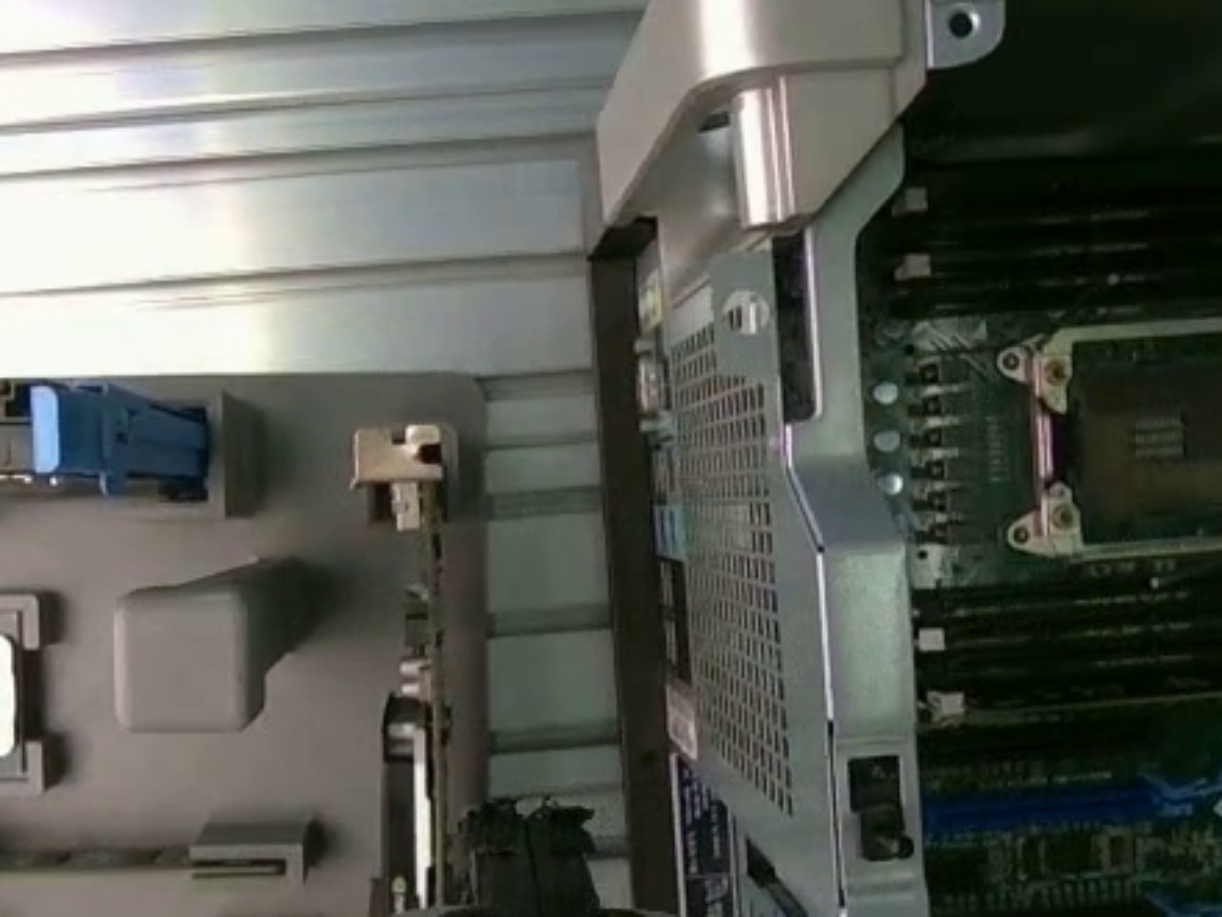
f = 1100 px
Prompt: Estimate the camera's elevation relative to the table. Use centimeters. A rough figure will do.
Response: 36 cm

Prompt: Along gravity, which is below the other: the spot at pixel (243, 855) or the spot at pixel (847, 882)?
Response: the spot at pixel (243, 855)

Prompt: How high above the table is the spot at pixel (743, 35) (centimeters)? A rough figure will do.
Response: 15 cm

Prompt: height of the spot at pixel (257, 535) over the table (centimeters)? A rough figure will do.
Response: 0 cm

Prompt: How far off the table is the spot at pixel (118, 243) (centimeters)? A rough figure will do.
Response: 0 cm

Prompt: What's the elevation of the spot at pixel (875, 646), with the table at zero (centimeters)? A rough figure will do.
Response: 15 cm

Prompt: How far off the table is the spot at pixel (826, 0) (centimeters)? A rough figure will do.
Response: 16 cm

